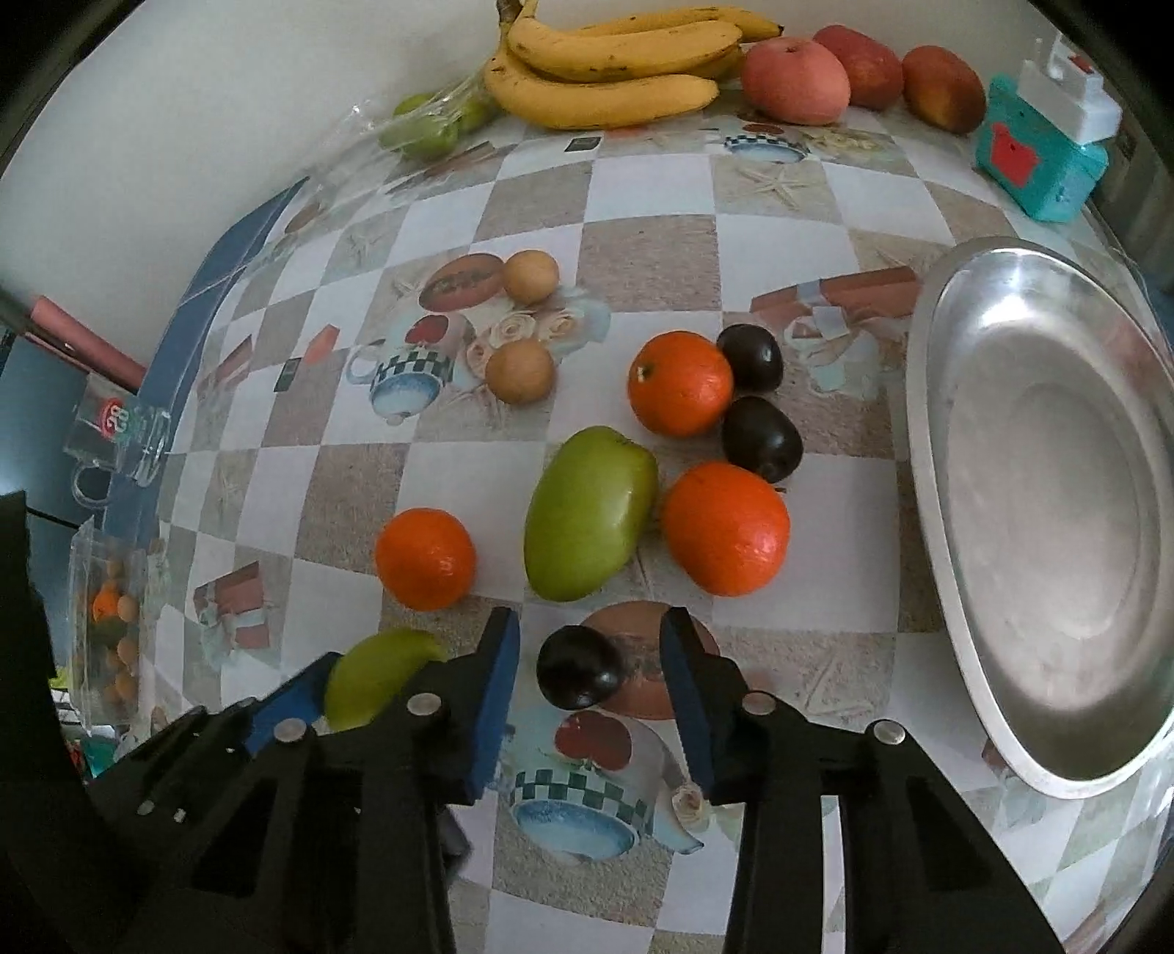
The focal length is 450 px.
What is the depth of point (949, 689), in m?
0.11
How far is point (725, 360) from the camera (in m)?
0.13
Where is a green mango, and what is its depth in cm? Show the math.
Pixel: (593, 498)
Endpoints: (551, 599), (621, 435)
Size in pixels = sqrt((621 - 551)^2 + (599 - 435)^2) = 178 px
Physical size: about 5.3 cm
Depth = focal length * physical size / size in pixels = 450 * 5.3 / 178 = 13.4 cm
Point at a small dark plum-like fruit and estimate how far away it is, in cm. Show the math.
Pixel: (580, 664)
Endpoints: (536, 667), (623, 667)
Size in pixels = 623 - 536 = 87 px
Physical size: about 2.6 cm
Depth = focal length * physical size / size in pixels = 450 * 2.6 / 87 = 13.4 cm
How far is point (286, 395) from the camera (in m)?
0.23
